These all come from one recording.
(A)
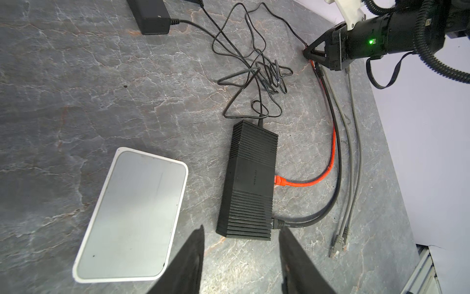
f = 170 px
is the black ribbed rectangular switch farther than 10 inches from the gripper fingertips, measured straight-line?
nope
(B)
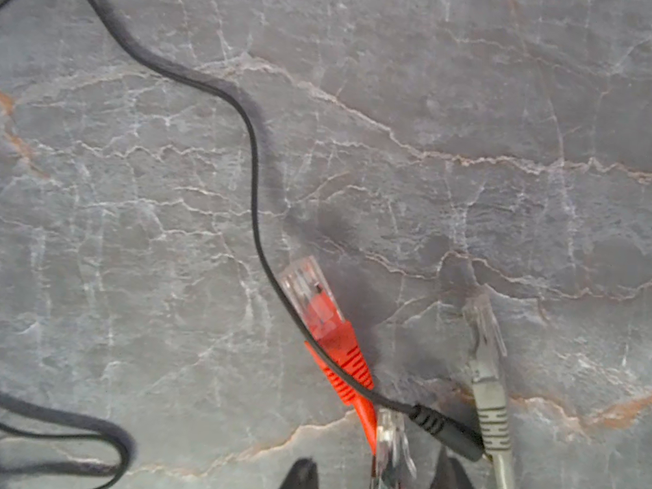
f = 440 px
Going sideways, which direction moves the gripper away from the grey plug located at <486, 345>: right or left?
left
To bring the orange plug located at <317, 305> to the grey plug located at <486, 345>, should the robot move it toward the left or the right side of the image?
right
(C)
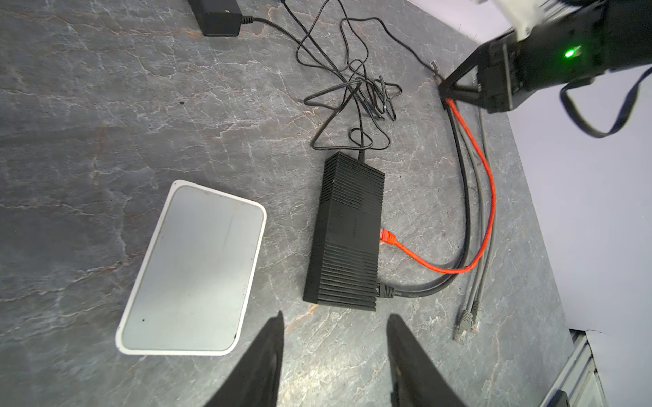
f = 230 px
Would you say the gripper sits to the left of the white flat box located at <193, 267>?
nope
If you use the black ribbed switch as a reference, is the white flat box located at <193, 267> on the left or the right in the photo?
left
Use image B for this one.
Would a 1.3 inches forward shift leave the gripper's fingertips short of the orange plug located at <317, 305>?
yep
